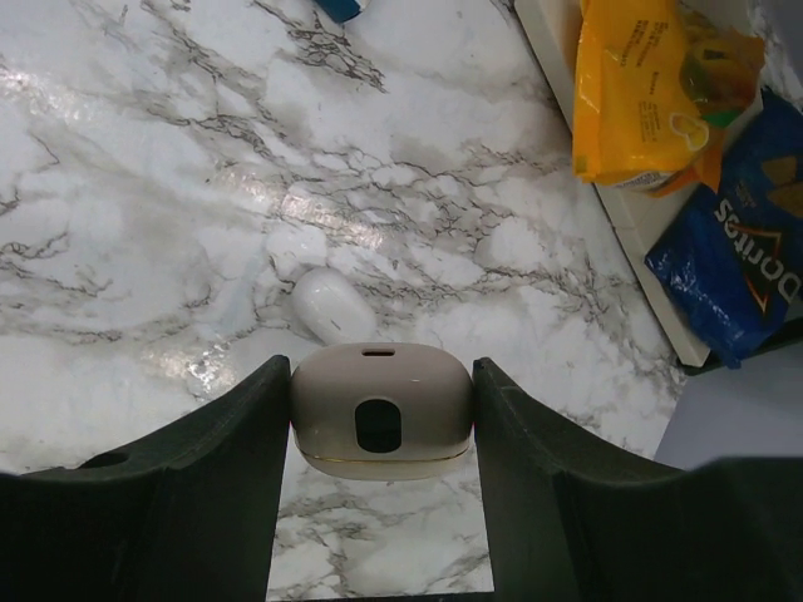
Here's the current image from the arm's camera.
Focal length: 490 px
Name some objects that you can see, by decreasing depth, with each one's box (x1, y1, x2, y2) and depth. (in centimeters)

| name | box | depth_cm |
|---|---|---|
| blue Doritos bag | [646, 92, 803, 367] | 50.3 |
| white tray | [514, 0, 762, 367] | 35.0 |
| yellow snack bag | [573, 0, 764, 196] | 34.6 |
| white computer mouse | [291, 268, 376, 345] | 31.2 |

